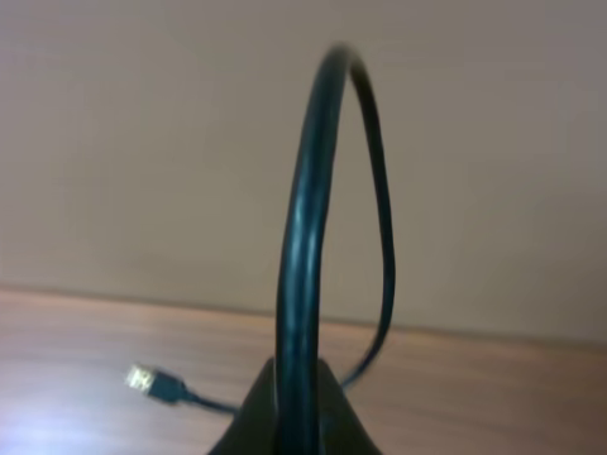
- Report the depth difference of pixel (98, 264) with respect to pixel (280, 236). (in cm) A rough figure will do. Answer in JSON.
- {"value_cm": 8}
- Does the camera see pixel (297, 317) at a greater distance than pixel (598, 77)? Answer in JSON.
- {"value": false}
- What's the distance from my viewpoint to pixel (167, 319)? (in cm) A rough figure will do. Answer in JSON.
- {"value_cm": 55}
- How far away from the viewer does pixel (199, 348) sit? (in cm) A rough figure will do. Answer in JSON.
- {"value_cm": 52}
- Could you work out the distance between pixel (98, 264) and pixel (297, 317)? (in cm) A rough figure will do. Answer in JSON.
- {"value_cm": 52}
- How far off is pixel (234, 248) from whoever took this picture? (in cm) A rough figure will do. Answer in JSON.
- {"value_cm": 45}
